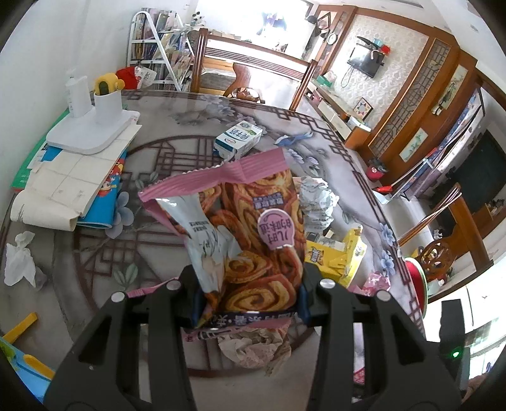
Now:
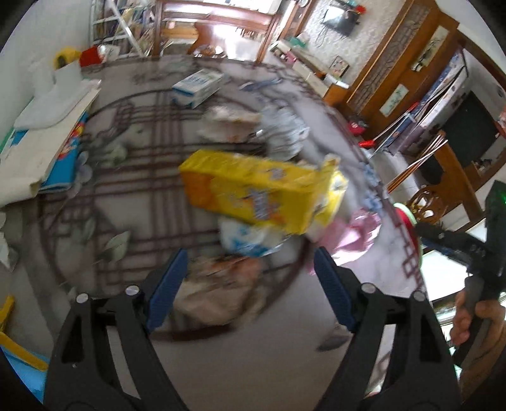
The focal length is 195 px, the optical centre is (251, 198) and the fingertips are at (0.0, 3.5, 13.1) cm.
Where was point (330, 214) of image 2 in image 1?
[350, 279]
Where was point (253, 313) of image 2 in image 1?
[280, 361]
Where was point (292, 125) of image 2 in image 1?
[328, 203]
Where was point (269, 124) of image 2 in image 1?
[308, 199]
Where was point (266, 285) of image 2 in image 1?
[290, 337]
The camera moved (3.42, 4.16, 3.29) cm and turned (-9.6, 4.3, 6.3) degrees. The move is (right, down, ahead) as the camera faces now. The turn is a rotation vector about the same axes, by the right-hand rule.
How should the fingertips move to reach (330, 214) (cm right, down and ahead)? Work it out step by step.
Same point in image 1: (350, 279)
Lens distortion: too large to triangulate
Estimated depth: about 25.3 cm
Right of the camera: about 10.9 cm
Down from the camera: about 2.2 cm
From the fingertips = (right, down, depth) - fingertips = (10.9, 2.2, 25.3) - (0.0, 3.5, 13.1) = (10.9, -1.3, 12.2) cm
Would closing now pinch that exact spot? no
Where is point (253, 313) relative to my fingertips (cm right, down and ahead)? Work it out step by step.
Same point in image 1: (280, 361)
Lens distortion: too large to triangulate
Estimated depth: about 13.9 cm
Right of the camera: about 0.1 cm
Down from the camera: about 9.4 cm
From the fingertips = (right, down, depth) - fingertips = (0.1, 9.4, 13.9) - (0.0, 3.5, 13.1) = (0.1, 5.9, 0.8) cm
Would closing now pinch that exact spot? no
